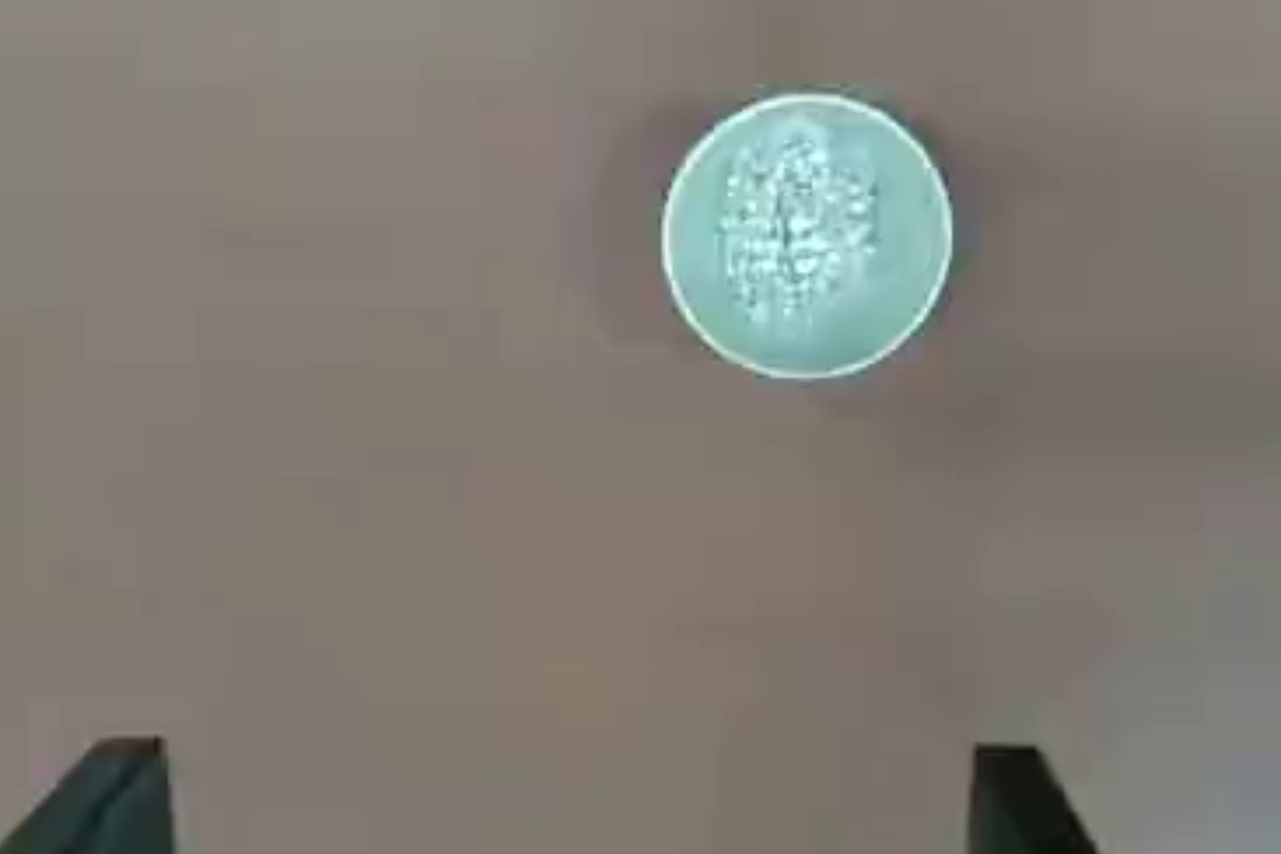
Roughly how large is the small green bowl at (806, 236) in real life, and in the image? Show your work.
Real size ≈ 12.9 cm
Edges: (663, 236), (953, 236)
Size in pixels = 953 - 663 = 290 px
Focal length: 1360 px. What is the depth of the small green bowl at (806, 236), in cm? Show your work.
Depth = focal length × real size / size in pixels = 1360 × 12.9 / 290 = 60.5 cm
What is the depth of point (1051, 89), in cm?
60.4
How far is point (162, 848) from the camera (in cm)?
14.6
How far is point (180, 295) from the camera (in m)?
0.635
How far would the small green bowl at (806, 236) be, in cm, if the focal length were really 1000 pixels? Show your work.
Depth = focal length × real size / size in pixels = 1000 × 12.9 / 290 = 44.5 cm
